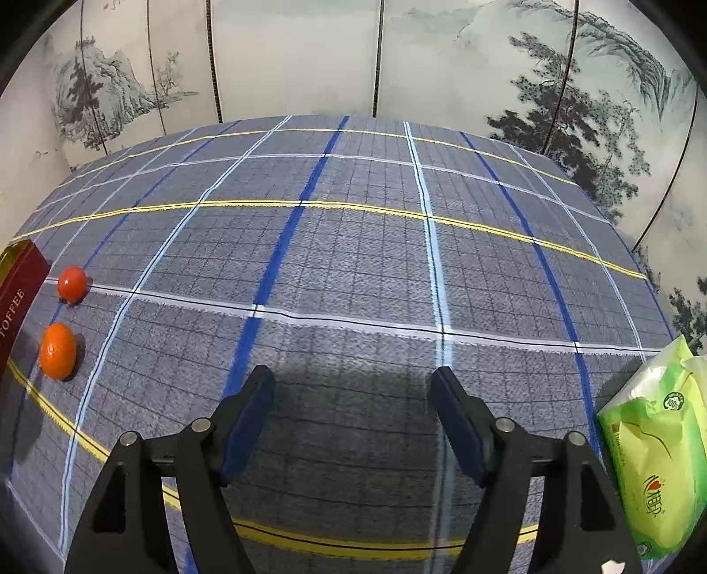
What's the distance to the spot at pixel (406, 421) from the camera position?
About 0.111 meters
What's the distance to the spot at pixel (232, 446) from the camera position?
About 0.065 meters
What's the distance to the spot at pixel (451, 157) from the camera position?
About 0.299 meters
